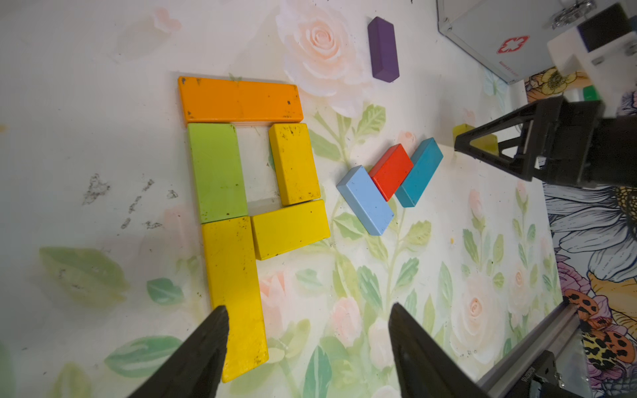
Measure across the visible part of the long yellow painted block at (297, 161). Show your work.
Physical size ≈ 3.2 cm
Edge pixels: (275, 166), (313, 158)
Size in pixels = sqrt((313 - 275)^2 + (166 - 158)^2) = 39 px
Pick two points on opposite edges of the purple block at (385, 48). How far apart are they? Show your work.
Physical size ≈ 3.1 cm
Edge pixels: (370, 50), (396, 48)
Size in pixels = sqrt((396 - 370)^2 + (50 - 48)^2) = 26 px
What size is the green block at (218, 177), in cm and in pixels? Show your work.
Physical size ≈ 5.9 cm
Edge pixels: (211, 123), (224, 219)
Size in pixels = sqrt((224 - 211)^2 + (219 - 123)^2) = 97 px
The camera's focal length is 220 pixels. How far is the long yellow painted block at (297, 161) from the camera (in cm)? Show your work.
Depth = focal length * physical size / size in pixels = 220 * 3.2 / 39 = 18.1 cm
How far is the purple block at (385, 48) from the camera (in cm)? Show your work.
Depth = focal length * physical size / size in pixels = 220 * 3.1 / 26 = 26.2 cm
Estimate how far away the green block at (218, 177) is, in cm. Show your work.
Depth = focal length * physical size / size in pixels = 220 * 5.9 / 97 = 13.4 cm
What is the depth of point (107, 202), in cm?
12.7
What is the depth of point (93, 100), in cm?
12.9
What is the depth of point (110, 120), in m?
0.13
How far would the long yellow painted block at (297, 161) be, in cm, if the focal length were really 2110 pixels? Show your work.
Depth = focal length * physical size / size in pixels = 2110 * 3.2 / 39 = 173.1 cm
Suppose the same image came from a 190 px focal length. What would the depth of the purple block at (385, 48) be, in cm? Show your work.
Depth = focal length * physical size / size in pixels = 190 * 3.1 / 26 = 22.7 cm
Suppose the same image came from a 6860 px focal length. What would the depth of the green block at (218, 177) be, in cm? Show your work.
Depth = focal length * physical size / size in pixels = 6860 * 5.9 / 97 = 417.3 cm
